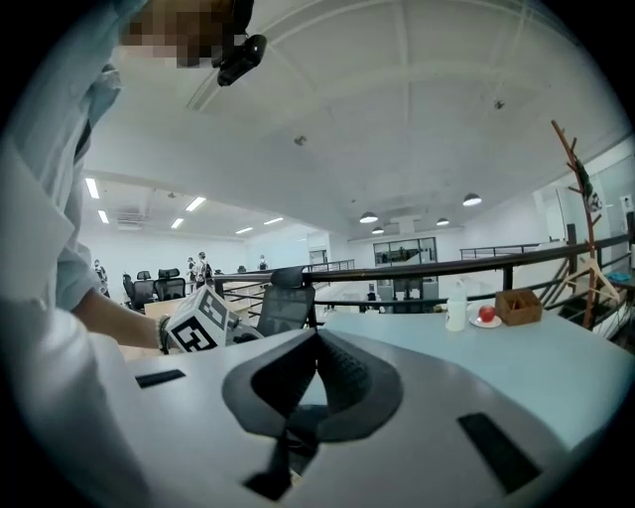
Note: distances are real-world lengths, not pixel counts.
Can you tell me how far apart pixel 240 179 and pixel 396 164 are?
12.258 feet

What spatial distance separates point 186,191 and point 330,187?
3681 mm

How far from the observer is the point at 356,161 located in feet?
10.750

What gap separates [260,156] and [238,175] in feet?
2.192

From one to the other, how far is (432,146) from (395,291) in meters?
7.031

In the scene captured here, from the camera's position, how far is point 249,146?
2.177 meters

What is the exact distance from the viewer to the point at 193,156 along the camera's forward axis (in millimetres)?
1446

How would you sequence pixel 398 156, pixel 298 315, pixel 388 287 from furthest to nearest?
pixel 388 287 > pixel 398 156 > pixel 298 315

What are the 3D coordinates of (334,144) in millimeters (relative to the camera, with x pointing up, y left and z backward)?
(2353, -309, -2742)

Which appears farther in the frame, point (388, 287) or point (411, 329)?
point (388, 287)

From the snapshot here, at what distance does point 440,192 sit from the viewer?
14.691 feet

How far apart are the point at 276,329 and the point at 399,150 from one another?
418.6 centimetres

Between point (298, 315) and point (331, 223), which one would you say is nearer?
point (298, 315)

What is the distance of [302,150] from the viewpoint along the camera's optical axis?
9.171 feet

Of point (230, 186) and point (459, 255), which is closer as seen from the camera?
point (230, 186)

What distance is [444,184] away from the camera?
3.935 m

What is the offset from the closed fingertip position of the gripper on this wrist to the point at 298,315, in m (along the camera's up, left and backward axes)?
(-0.335, 0.136, -0.817)

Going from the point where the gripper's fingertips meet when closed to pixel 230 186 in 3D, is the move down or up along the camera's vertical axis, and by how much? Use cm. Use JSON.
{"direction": "up", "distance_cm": 113.9}

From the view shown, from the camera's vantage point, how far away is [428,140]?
2442 millimetres

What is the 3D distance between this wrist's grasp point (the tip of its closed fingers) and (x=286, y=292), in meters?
1.026

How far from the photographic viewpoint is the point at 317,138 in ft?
8.347

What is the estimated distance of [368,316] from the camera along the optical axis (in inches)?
32.44

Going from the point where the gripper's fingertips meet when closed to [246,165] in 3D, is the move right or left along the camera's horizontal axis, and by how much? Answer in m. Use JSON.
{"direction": "left", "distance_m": 1.271}

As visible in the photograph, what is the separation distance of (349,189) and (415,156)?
2.102m

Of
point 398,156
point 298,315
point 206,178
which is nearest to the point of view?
point 298,315

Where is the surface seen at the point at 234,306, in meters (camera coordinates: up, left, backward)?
(-0.481, 0.808, -1.260)

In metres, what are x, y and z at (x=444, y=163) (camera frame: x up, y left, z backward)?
(2.524, -3.418, -3.002)
